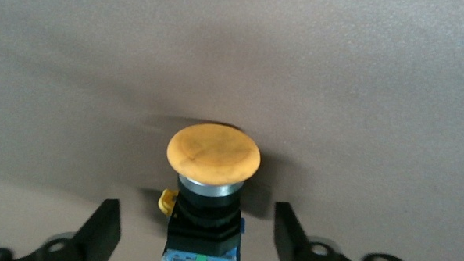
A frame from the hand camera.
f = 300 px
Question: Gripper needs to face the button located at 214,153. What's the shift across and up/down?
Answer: 10 mm to the right and 47 mm up should do it.

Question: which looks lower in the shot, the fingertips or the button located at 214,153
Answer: The fingertips are lower in the shot.

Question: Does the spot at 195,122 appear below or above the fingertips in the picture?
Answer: The spot at 195,122 appears above the fingertips in the picture.

